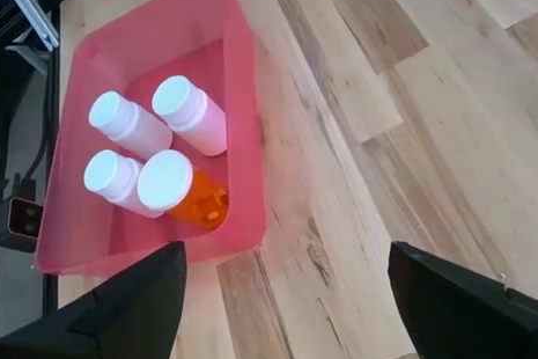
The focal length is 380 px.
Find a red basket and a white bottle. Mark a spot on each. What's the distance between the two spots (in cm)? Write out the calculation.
Red basket: at (185, 36), depth ≈ 39.5 cm
White bottle: at (185, 108), depth ≈ 28.6 cm
Offset in the image plane ≈ 10.2 cm
Depth offset = 39.5 - 28.6 = 10.9 cm
Total distance = sqrt(offset in the image plane^2 + depth offset^2) = sqrt(10.2^2 + 10.9^2) = 14.9 cm
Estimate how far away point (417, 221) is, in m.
0.24
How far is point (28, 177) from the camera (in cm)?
42.1
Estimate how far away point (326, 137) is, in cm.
29.8
